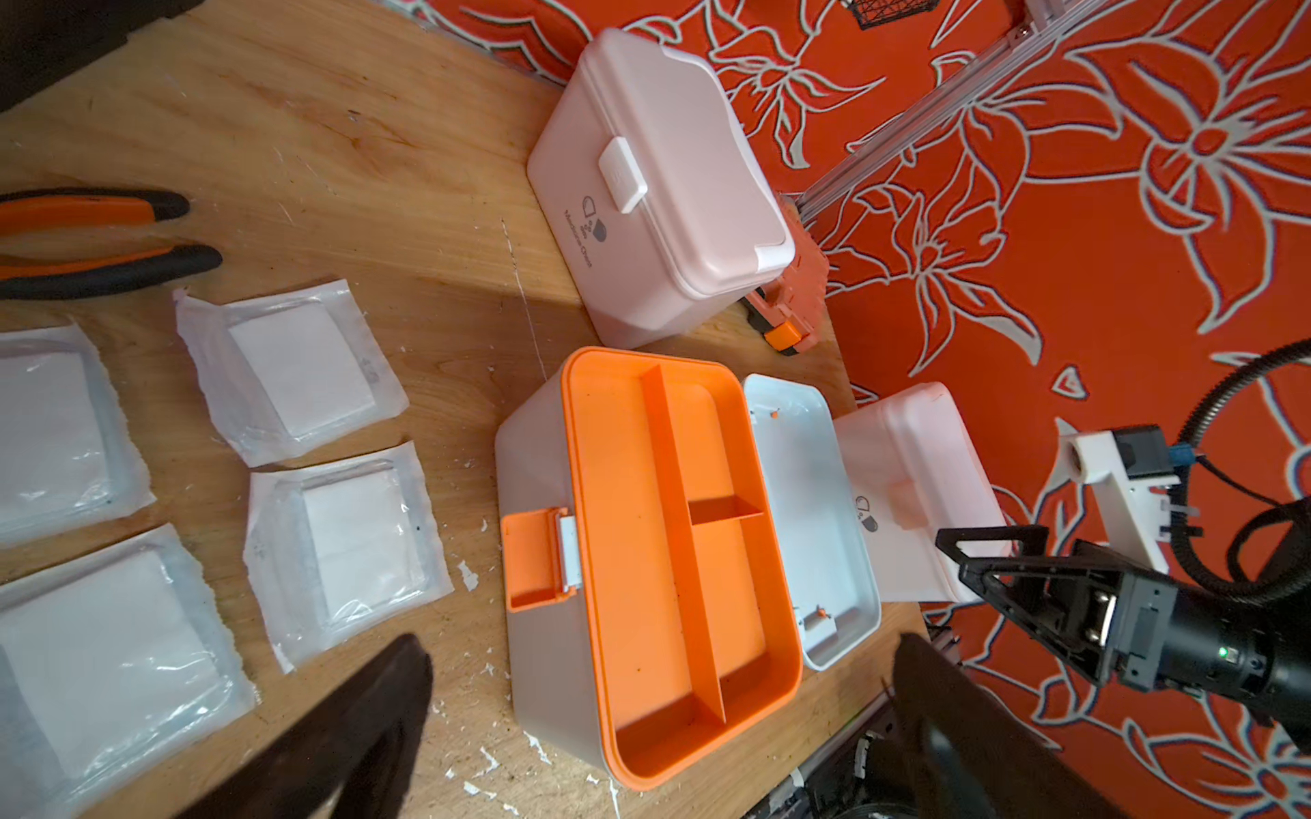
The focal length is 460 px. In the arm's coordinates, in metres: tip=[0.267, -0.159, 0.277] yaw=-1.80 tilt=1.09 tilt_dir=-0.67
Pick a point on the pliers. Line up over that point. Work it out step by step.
Pliers: at (161, 263)
Going straight down, the gripper lands at: (394, 647)
Offset right in the image ≈ -0.162 m
Offset up in the image ≈ 0.180 m
Image right, in the arm's axes = (cos(yaw), sin(yaw)) = (cos(-1.80), sin(-1.80)) = (-0.227, -0.974)
Image up, in the arm's axes = (-sin(yaw), cos(yaw)) = (0.974, -0.227)
Move = offset right × image right + offset up × image up = -0.162 × (-0.227, -0.974) + 0.180 × (0.974, -0.227) = (0.212, 0.117) m
New position = tip + move = (0.267, -0.159) + (0.212, 0.117) = (0.479, -0.042) m
Length of the move = √(0.212² + 0.117²) = 0.242 m
Lined up before moving (within 0.02 m)? 0.242 ≥ 0.02, so no
